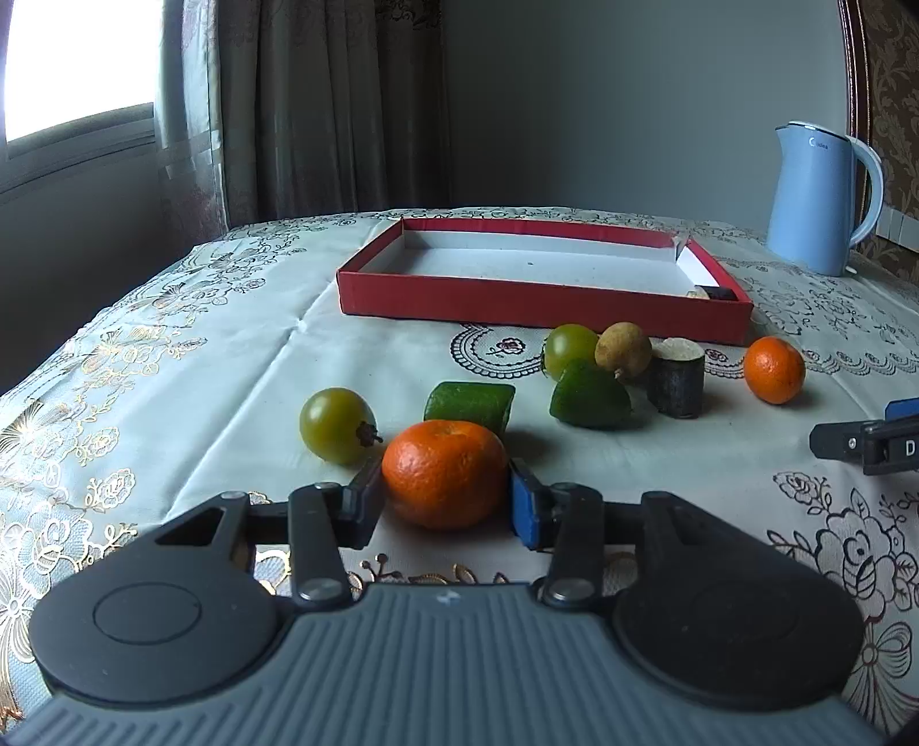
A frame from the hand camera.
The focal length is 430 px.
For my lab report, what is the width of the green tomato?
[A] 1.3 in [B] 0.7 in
A
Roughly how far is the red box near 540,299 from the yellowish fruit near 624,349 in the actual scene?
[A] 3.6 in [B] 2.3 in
A
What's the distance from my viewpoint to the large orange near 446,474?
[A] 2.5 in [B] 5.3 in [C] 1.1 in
B
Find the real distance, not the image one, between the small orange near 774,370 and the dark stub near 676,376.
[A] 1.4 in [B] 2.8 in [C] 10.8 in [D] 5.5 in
B
